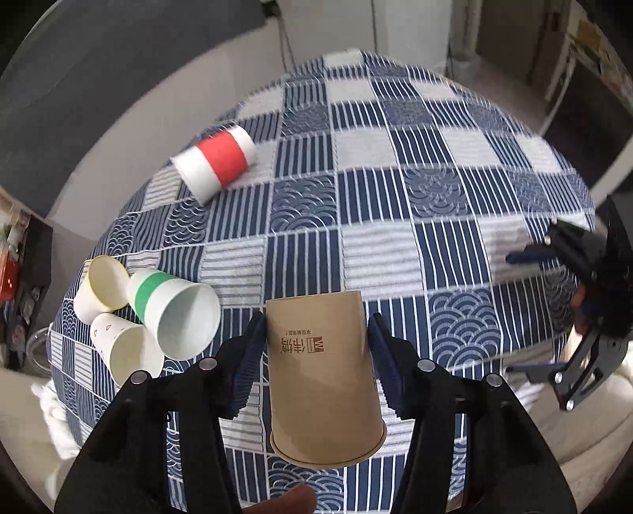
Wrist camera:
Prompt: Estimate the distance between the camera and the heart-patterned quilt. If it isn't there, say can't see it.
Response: can't see it

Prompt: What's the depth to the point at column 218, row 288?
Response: About 234 mm.

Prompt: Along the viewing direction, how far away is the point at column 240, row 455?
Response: About 169 mm.

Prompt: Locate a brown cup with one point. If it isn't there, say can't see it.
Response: column 323, row 376

